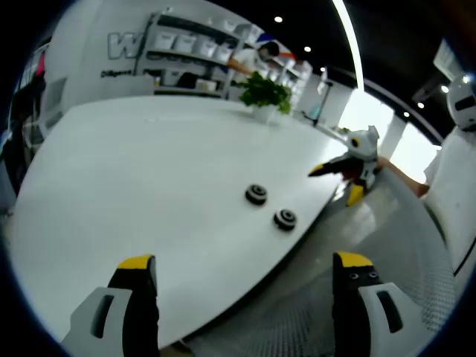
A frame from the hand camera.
Not the length, the width: how wide is the small metal wheel at column 256, row 195 (mm)?
39mm
If I'm looking through this camera, how far away is the small metal wheel at column 256, row 195 (mm)?
277mm
